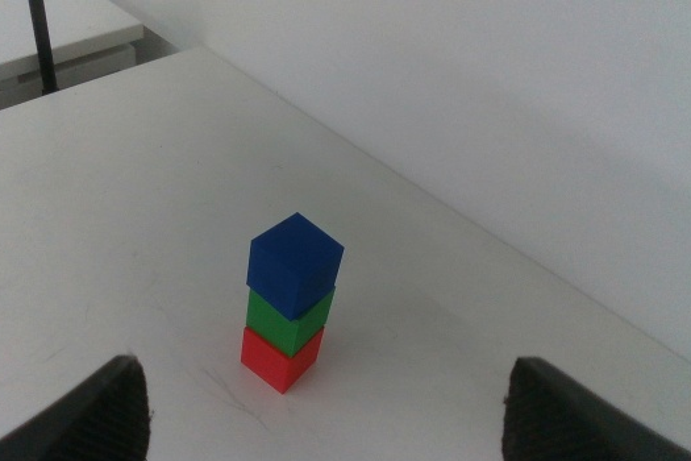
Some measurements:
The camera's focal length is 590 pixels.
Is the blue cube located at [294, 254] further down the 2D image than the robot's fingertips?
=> No.
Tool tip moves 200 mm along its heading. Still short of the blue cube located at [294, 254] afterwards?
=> yes
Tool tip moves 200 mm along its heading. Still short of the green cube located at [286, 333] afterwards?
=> yes
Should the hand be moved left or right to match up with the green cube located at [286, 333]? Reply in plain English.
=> Measured against the claw, the green cube located at [286, 333] lies left.
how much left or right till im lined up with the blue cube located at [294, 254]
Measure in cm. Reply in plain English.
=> The lateral shift required before the jaws line up with the blue cube located at [294, 254] is 1.1 cm to the left.
